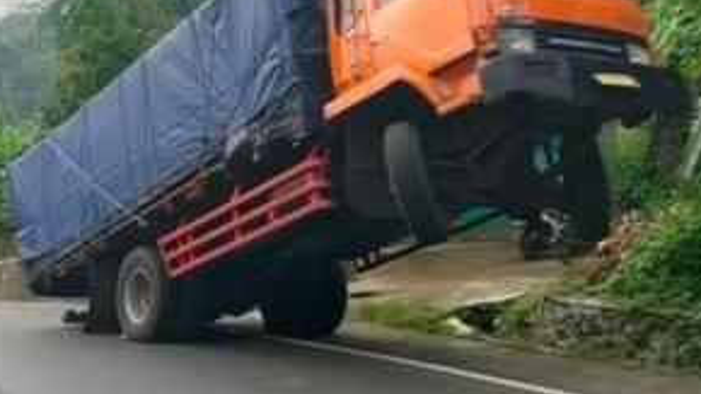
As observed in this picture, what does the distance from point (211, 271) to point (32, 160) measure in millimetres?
3780

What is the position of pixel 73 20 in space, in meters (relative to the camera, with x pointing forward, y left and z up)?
(34.65, 6.83, 4.36)

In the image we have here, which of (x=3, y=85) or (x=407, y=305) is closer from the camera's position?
(x=407, y=305)

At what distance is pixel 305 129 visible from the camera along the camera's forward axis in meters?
11.0

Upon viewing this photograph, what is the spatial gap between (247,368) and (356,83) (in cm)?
249

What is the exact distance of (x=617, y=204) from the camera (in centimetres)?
1801

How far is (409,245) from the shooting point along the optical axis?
1269 centimetres

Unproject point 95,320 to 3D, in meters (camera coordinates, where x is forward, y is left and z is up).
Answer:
(15.20, 2.77, -1.34)

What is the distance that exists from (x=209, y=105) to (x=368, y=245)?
6.15 ft

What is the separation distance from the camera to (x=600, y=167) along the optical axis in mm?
11169

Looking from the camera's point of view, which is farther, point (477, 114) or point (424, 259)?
point (424, 259)

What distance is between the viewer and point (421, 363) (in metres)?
11.3

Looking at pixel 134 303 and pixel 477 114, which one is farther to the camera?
pixel 134 303

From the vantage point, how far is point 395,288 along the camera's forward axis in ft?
57.2

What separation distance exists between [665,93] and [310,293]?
497cm

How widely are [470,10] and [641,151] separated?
27.0ft

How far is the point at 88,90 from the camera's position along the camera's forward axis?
3199 centimetres

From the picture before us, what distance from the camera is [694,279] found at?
11.5 meters

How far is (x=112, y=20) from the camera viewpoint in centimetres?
3409

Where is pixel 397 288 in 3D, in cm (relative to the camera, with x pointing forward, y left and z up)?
(1739, -58, -113)

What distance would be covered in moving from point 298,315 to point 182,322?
120 cm

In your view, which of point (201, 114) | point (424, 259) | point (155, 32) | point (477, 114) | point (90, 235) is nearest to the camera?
point (477, 114)

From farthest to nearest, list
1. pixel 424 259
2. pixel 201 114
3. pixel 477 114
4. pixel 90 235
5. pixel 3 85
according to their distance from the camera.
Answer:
pixel 3 85
pixel 424 259
pixel 90 235
pixel 201 114
pixel 477 114
